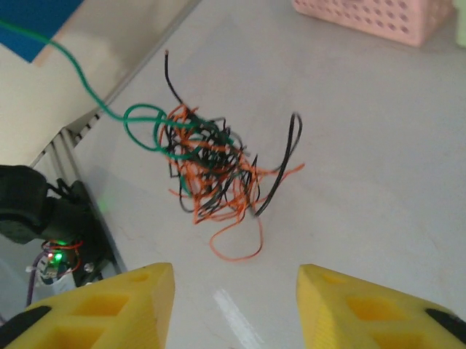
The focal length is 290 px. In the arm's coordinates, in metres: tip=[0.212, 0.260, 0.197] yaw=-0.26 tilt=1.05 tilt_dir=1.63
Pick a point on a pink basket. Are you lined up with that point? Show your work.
Pink basket: pixel (408, 22)
Where the gripper would land, going straight down: (340, 310)
Gap right in the image: about 0.114 m
Gap up in the image: about 0.250 m
Image right, in the arm's axes = (cos(yaw), sin(yaw)) = (cos(-0.26), sin(-0.26)) = (0.966, -0.257)
Image up, in the arm's axes = (-sin(yaw), cos(yaw)) = (0.257, 0.966)
Move = gap right * image right + gap up * image up = 0.114 * (0.966, -0.257) + 0.250 * (0.257, 0.966) = (0.174, 0.212) m
Target = tip + move = (0.212, 0.260) + (0.174, 0.212) = (0.386, 0.472) m
Distance to move = sqrt(0.174^2 + 0.212^2) = 0.274 m
Lined up (within 0.02 m)? 0.274 >= 0.02, so no
